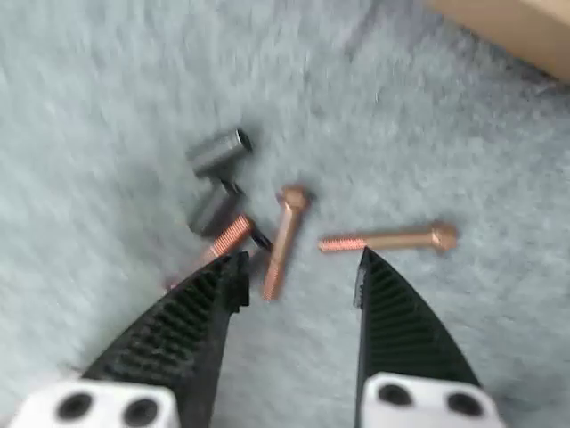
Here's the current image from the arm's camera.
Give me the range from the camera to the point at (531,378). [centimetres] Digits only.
25.2
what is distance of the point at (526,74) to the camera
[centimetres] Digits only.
20.5
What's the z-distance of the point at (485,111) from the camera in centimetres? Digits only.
21.2
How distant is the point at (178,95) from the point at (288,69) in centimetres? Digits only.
6.5
